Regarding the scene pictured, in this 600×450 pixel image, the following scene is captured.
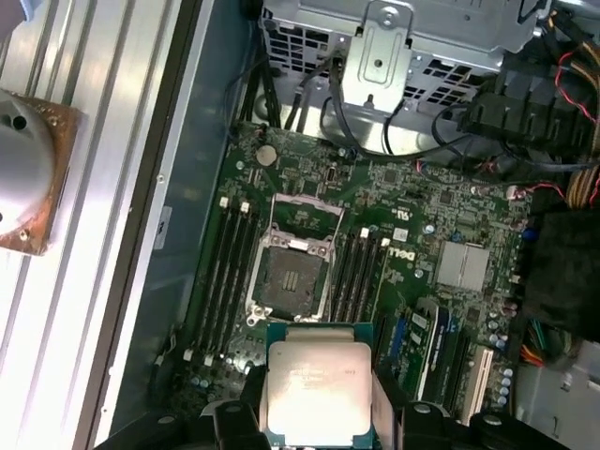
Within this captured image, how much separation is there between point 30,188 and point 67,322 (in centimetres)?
14.1

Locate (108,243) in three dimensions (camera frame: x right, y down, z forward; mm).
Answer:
(-199, 14, 386)

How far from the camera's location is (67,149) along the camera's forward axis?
1.251 feet

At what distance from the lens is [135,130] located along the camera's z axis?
0.39 m

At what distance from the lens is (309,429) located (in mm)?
151

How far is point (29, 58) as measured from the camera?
1.282 feet

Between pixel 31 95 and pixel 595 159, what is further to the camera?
pixel 31 95

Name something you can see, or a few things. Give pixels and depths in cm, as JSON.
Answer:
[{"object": "cpu", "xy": [318, 385], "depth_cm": 15.0}, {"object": "black-framed socket", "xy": [292, 272], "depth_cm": 36.2}]

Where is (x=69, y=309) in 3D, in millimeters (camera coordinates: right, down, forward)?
(-239, 83, 384)

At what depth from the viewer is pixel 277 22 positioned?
0.29 metres

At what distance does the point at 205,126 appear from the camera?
0.921ft

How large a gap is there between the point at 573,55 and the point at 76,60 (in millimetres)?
460

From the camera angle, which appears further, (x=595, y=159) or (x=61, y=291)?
(x=61, y=291)

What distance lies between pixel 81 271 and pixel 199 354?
0.16 metres

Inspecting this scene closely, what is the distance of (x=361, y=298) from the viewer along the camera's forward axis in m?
0.36

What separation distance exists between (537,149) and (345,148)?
0.549 ft

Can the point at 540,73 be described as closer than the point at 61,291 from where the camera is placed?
Yes

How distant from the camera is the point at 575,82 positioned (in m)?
0.28
